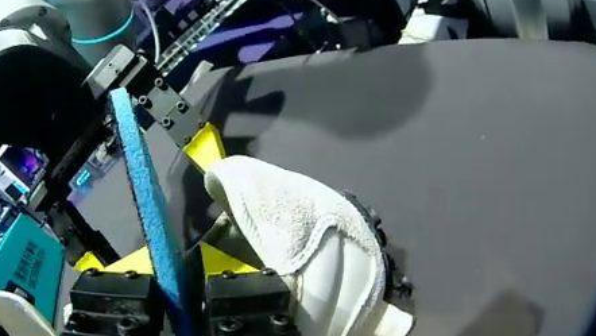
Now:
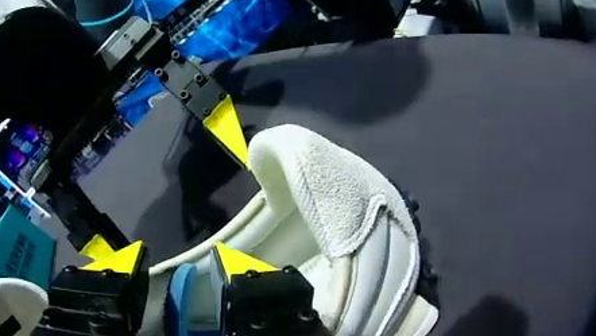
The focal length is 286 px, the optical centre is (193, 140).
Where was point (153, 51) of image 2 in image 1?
[136, 80]
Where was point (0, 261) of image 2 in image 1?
[10, 268]
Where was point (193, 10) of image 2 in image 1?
[204, 14]
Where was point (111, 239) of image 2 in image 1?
[101, 256]
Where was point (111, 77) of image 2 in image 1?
[98, 106]
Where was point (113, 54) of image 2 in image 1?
[99, 83]
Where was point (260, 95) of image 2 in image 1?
[263, 105]
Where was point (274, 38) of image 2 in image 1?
[286, 41]
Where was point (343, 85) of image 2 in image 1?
[342, 96]
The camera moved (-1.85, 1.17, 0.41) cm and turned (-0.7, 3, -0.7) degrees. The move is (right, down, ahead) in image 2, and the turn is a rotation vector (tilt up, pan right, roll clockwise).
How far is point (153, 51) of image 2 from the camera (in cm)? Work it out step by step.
In image 1: (136, 80)
Lens distortion: small
With the camera's turn undone = (136, 80) rotated by (0.7, -3, 0.7) degrees = (121, 75)
Disparity in x = 121 - 153 = -32 px
Pixels from centre = 121 - 193 = -72 px
Depth = (focal length * move right - pixels from centre * move ahead) / disparity = (286 * (-1.85) - (-72) * 0.41) / (-32) = (-529.1 - (-29.52)) / (-32) = -499.58 / (-32) = 15.6 cm
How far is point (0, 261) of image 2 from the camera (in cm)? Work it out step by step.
In image 1: (10, 268)
Lens distortion: too large to triangulate
Estimated depth: about 37.1 cm
